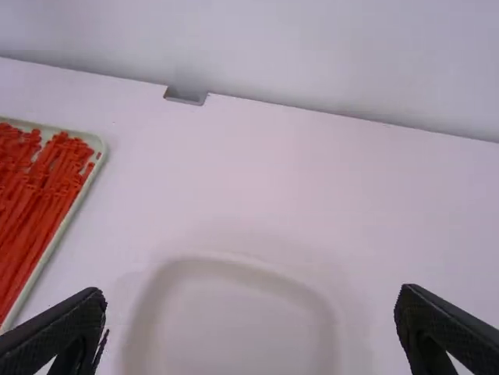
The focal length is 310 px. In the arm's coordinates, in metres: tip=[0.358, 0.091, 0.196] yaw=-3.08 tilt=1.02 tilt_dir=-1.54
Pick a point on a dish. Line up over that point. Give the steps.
Dish: pixel (234, 312)
Spot straight below the gripper: (244, 357)
Gap right in the picture ≈ -0.011 m
Gap up in the picture ≈ 0.041 m
Picture right, in the arm's axes = (cos(yaw), sin(yaw)) = (cos(-3.08), sin(-3.08)) = (-0.998, -0.062)
Picture up, in the arm's axes = (-sin(yaw), cos(yaw)) = (0.062, -0.998)
Move = gap right * picture right + gap up * picture up = -0.011 * (-0.998, -0.062) + 0.041 * (0.062, -0.998) = (0.014, -0.040) m
New position = tip + move = (0.358, 0.091) + (0.014, -0.040) = (0.372, 0.051) m
Distance to move = sqrt(0.014^2 + (-0.040)^2) = 0.042 m
Lined up already (within 0.02 m)? 0.042 >= 0.02, so no
